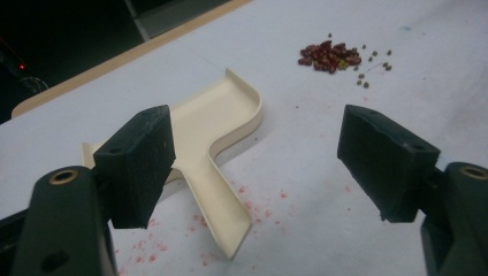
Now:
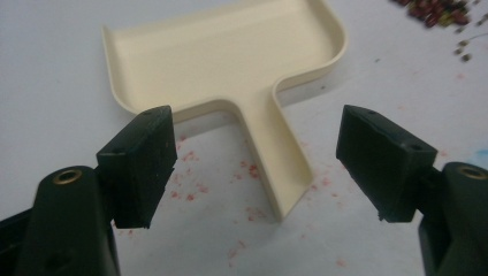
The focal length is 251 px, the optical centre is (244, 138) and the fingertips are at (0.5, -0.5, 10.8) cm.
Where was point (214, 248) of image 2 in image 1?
out of view
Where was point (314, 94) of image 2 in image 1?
[250, 146]
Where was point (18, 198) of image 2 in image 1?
out of view
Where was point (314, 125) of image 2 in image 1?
[252, 170]
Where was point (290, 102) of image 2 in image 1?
[230, 158]
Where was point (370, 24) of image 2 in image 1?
[286, 84]
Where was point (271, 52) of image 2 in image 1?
[210, 125]
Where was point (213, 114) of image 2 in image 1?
[170, 183]
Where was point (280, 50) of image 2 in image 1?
[217, 121]
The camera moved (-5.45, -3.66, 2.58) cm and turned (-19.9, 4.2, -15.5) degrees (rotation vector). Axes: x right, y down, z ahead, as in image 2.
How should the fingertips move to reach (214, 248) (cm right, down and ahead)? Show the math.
Same point in image 1: out of view, so can't triangulate
Estimated depth ≈ 14.2 cm
Right of the camera = (x - centre x) × depth / focal length = (214 - 244) × 14.2 / 251 = -1.7 cm
Down from the camera = (y - centre y) × depth / focal length = (248 - 138) × 14.2 / 251 = 6.2 cm
Offset = (right, down, depth) - fingertips = (-1.7, 6.2, 14.2) - (0.5, -0.5, 10.8) = (-2.2, 6.7, 3.4) cm
Would closing now pinch that exact spot? no
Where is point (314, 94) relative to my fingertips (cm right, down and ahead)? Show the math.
Same point in image 1: (250, 146)
Lens distortion: small
With the camera's turn undone = (250, 146) rotated by (19.9, -4.2, 15.5) degrees = (241, 56)
Disparity in x = 241 - 314 = -73 px
Pixels from centre = 241 - 244 = -3 px
Depth = (focal length × move right - pixels from centre × move ahead) / disparity = (251 × (-5.45) - (-3) × 2.58) / (-73) = (-1367.95 - (-7.74)) / (-73) = -1360.21 / (-73) = 18.6 cm
Right of the camera = (x - centre x) × depth / focal length = (314 - 244) × 18.6 / 251 = 5.2 cm
Down from the camera = (y - centre y) × depth / focal length = (94 - 138) × 18.6 / 251 = -3.3 cm
Offset = (right, down, depth) - fingertips = (5.2, -3.3, 18.6) - (0.5, -0.5, 10.8) = (4.7, -2.8, 7.8) cm
Would closing now pinch that exact spot? no
